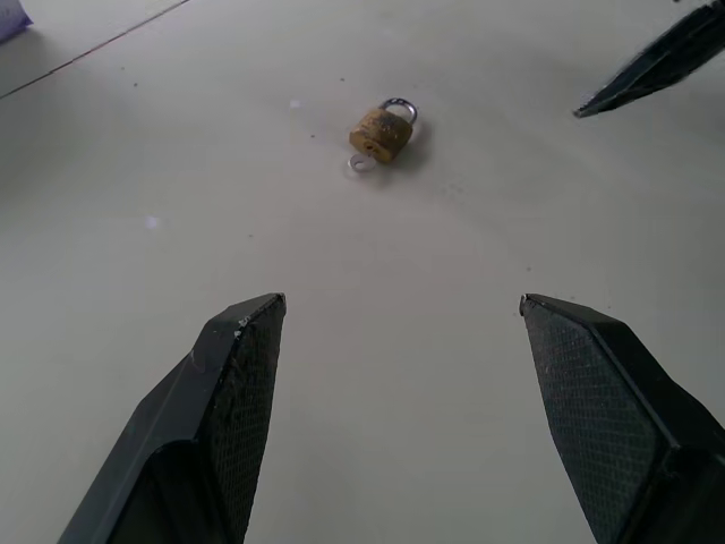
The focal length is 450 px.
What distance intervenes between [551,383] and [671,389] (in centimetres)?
2.5

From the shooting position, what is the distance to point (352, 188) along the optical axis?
8.10 inches

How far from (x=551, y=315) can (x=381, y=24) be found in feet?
0.808

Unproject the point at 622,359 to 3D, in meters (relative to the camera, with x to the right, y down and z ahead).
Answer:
(0.040, 0.013, 0.068)

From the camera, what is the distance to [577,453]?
7.7 cm

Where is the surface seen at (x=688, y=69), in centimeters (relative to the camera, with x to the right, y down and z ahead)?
(12.3, -7.7, 16.8)

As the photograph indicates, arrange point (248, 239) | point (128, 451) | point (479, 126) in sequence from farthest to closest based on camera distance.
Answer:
point (479, 126), point (248, 239), point (128, 451)

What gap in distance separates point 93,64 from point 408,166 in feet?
0.615

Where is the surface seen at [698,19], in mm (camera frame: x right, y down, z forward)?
(119, -91, 158)

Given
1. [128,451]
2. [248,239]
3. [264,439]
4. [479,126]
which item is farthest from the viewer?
[479,126]

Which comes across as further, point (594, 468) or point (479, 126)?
point (479, 126)

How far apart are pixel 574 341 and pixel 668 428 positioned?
2.2 centimetres

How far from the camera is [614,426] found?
66mm

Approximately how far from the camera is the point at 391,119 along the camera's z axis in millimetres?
223

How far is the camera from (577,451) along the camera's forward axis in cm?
7.7

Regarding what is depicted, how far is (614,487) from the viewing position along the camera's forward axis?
0.217ft

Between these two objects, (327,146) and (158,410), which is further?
(327,146)

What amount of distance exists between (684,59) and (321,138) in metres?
0.151

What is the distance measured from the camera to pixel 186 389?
6.4 centimetres

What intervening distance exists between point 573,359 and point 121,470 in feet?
0.235

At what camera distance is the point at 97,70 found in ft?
0.809

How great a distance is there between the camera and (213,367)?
6.7cm

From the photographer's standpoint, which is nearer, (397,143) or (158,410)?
(158,410)
